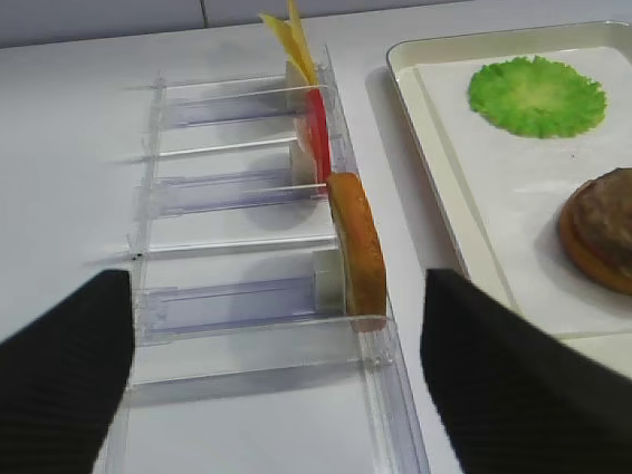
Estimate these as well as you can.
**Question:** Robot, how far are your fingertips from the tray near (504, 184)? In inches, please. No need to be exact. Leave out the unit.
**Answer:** 14

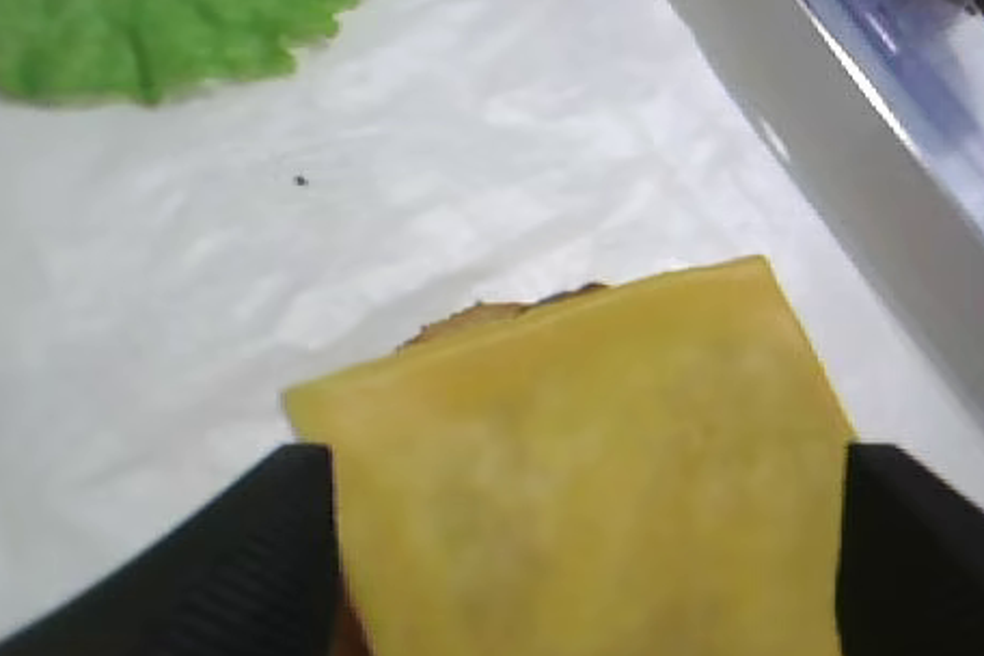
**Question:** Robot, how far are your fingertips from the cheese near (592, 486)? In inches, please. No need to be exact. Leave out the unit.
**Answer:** 1

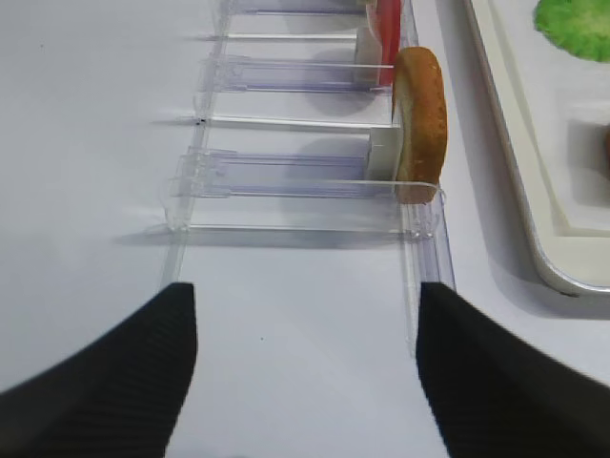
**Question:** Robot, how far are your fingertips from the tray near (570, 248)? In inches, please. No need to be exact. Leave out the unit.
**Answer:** 10

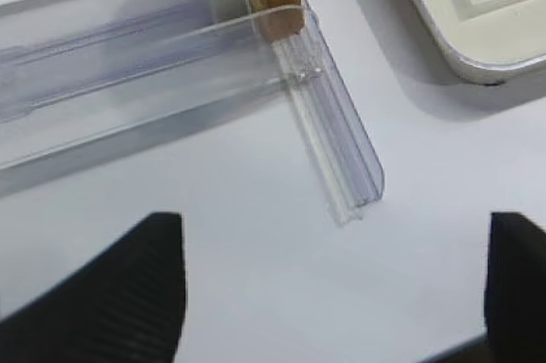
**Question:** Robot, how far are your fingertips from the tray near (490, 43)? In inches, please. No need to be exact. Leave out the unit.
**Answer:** 9

